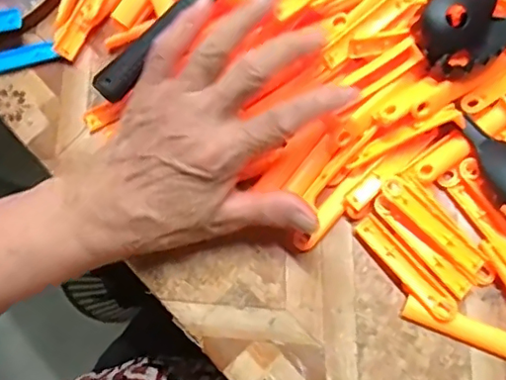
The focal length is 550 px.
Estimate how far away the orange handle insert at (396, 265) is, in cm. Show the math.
Edges: (359, 222), (451, 320)
Physical size ≈ 8.0 cm
Size in the image = √((451 - 359)² + (320 - 222)²) = 134 px
Depth = focal length · physical size / size in the image = 550 · 8.0 / 134 = 32.8 cm
